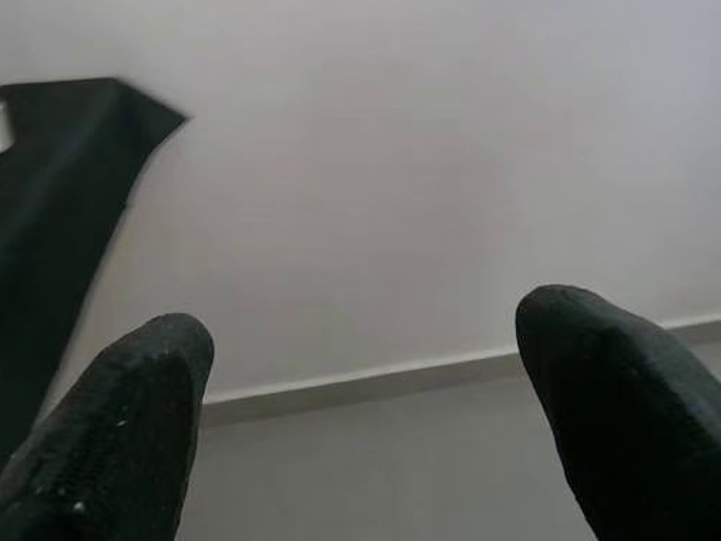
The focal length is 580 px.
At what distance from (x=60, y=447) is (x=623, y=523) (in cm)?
6.7

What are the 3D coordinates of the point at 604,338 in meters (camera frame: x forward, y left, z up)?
(0.079, -0.032, -0.009)

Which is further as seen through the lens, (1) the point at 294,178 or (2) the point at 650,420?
(1) the point at 294,178

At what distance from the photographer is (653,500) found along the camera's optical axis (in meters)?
0.069

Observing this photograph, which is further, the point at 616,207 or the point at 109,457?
the point at 616,207

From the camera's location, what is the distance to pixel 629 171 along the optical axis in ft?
2.935

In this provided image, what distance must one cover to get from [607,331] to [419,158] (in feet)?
2.521

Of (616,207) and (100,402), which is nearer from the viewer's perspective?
(100,402)

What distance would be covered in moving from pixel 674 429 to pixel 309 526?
864 mm

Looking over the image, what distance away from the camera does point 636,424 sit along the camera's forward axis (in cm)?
7.1

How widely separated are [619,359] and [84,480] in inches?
2.53

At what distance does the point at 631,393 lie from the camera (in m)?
0.072

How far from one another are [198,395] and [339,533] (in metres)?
0.827

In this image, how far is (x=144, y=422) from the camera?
71 mm

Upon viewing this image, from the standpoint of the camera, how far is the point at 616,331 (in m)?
0.079

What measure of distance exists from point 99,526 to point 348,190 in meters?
0.789

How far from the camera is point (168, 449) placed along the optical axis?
79 mm

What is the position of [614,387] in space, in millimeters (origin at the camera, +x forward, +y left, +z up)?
(75, -32, -15)

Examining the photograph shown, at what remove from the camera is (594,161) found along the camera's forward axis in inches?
34.48

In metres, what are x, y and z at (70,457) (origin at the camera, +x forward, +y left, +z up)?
(0.061, 0.031, -0.020)

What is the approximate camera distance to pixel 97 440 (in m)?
0.064
